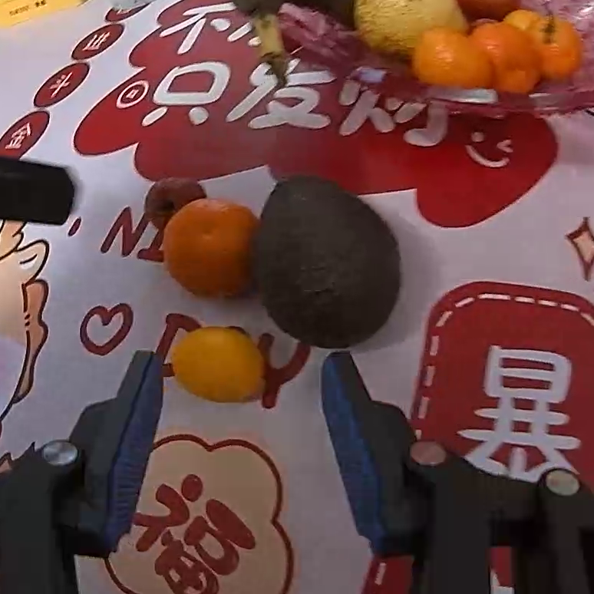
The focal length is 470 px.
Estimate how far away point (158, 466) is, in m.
0.179
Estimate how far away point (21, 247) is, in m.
0.277
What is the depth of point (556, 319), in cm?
16.6
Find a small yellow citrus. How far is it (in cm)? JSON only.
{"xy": [217, 363], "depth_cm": 17.3}
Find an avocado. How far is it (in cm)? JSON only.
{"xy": [327, 262], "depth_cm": 15.7}
